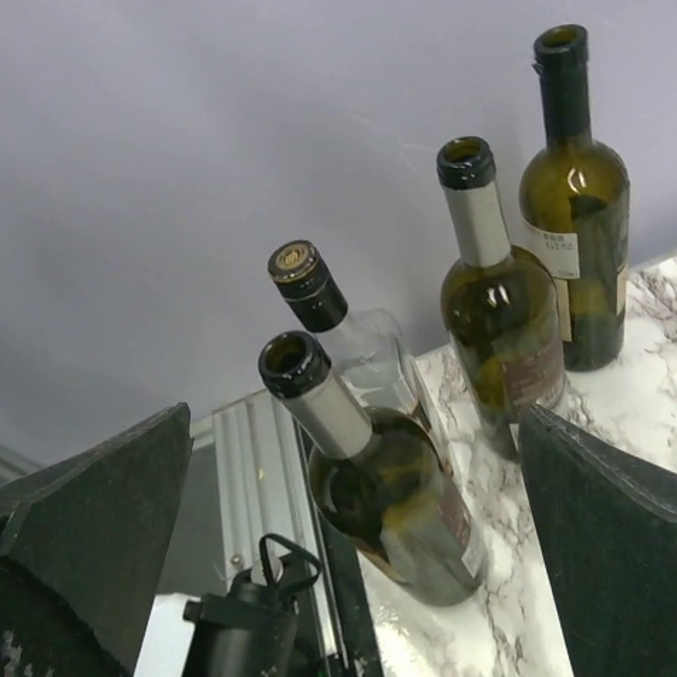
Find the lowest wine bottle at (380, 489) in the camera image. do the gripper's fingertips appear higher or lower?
higher
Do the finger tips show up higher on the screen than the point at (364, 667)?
yes
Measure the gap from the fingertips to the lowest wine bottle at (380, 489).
5.7 in
